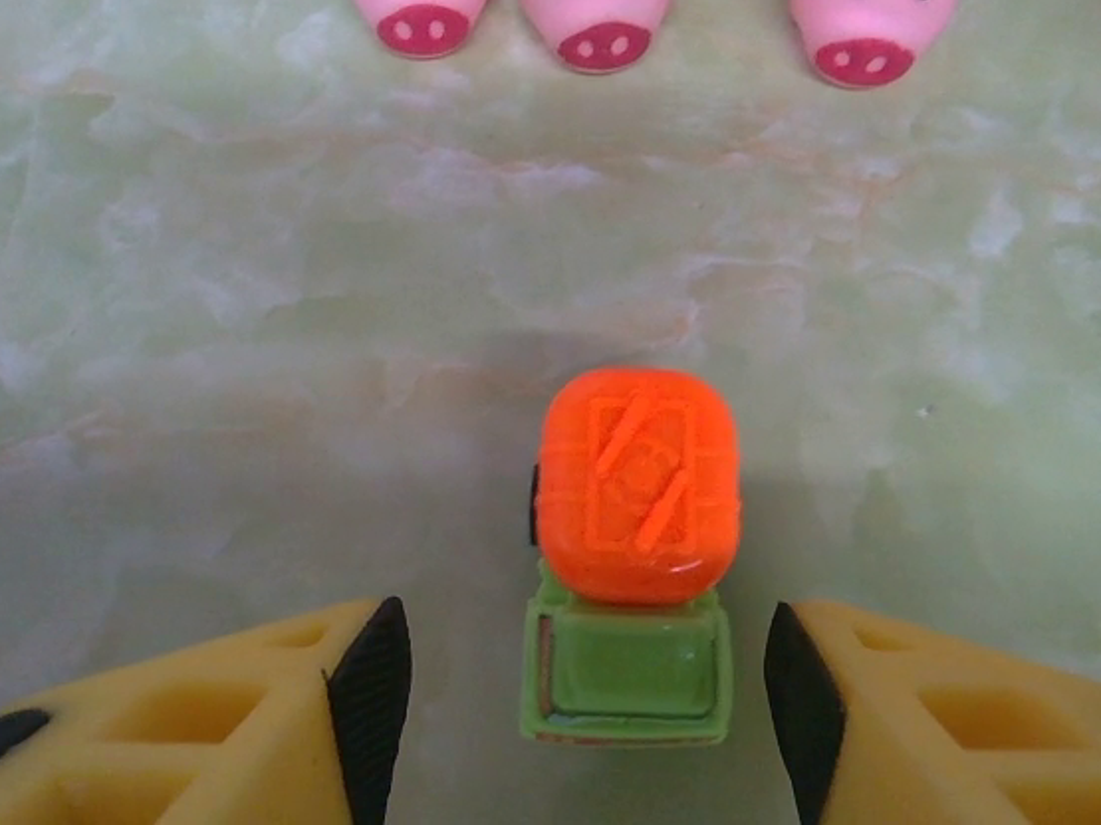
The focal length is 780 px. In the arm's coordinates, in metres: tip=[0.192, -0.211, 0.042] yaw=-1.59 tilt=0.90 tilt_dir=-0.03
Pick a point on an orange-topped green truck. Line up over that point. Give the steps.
Orange-topped green truck: at (639, 530)
Spot straight below the gripper: (590, 592)
Error right in the picture ≈ 0.006 m
Error up in the picture ≈ 0.006 m
Picture right, in the arm's axes = (cos(yaw), sin(yaw)) = (cos(-1.59), sin(-1.59)) = (-0.019, -1.000)
Picture up, in the arm's axes = (-sin(yaw), cos(yaw)) = (1.000, -0.019)
Move = error right · picture right + error up · picture up = 0.006 · (-0.019, -1.000) + 0.006 · (1.000, -0.019) = (0.006, -0.006) m
New position = tip + move = (0.192, -0.211) + (0.006, -0.006) = (0.198, -0.217) m
Length of the move = √(0.006² + (-0.006)²) = 0.008 m
Lined up before moving (within 0.02 m)? 0.008 < 0.02, so yes
